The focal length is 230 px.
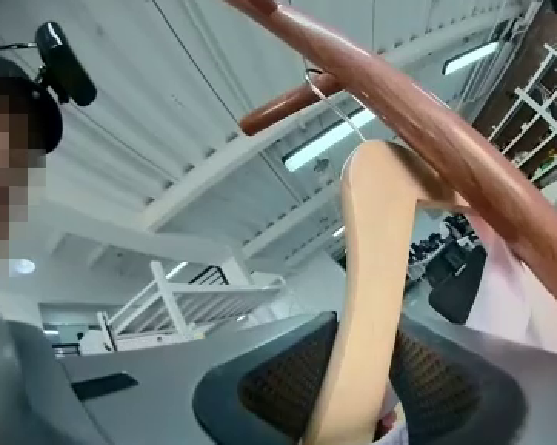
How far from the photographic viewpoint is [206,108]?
1.71 metres

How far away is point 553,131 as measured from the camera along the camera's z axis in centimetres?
179.5

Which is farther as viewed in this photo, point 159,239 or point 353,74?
point 159,239

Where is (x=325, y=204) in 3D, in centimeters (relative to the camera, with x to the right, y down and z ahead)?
(75.5, -29.8, 379.7)

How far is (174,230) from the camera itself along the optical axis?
8.745 ft

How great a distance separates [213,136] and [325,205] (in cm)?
263.4

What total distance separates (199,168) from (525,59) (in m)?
4.91

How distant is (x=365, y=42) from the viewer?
1.67 m

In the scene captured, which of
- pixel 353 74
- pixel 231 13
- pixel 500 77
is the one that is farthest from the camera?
pixel 500 77

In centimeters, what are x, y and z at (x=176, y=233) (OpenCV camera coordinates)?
(-111.5, 12.5, 263.3)

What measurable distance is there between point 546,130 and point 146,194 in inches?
218.41

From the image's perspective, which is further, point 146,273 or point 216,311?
point 146,273

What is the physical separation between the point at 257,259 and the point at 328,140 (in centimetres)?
284.9

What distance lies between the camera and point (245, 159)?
2083mm

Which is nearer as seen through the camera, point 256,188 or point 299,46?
point 299,46

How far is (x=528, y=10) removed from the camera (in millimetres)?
1212

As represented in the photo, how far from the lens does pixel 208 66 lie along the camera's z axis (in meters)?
1.44

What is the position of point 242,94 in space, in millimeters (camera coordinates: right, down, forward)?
(-328, -975, 1734)

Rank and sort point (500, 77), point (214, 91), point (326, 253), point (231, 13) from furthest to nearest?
point (326, 253)
point (500, 77)
point (214, 91)
point (231, 13)

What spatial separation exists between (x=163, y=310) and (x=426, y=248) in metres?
5.44

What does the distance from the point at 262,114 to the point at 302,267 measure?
5897 millimetres

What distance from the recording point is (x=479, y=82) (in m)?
2.57

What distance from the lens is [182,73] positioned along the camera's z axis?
1402 mm
